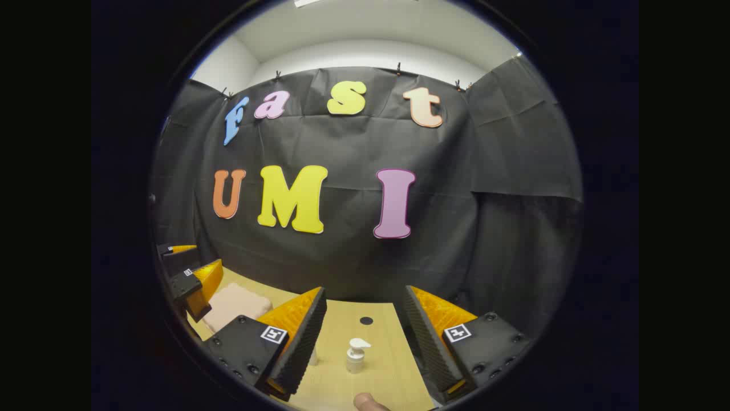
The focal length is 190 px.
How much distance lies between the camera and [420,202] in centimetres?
76.6

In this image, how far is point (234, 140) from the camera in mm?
784

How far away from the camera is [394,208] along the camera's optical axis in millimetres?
755

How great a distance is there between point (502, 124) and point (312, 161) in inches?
36.26

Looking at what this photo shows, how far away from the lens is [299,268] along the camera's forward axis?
2.659 ft

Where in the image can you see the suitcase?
[234,305]

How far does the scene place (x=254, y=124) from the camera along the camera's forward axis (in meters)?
0.765

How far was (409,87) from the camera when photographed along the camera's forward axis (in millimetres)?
739

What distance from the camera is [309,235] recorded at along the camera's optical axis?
78.5 cm

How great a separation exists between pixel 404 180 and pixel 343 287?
604mm

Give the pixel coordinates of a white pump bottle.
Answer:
(356, 354)

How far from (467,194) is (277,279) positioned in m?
1.044

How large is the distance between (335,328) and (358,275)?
29.1 centimetres

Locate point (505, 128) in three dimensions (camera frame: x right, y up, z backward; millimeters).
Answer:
(664, 497, -566)

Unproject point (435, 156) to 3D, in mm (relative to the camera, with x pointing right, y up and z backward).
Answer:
(330, 336, -748)

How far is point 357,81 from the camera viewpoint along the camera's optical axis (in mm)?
730
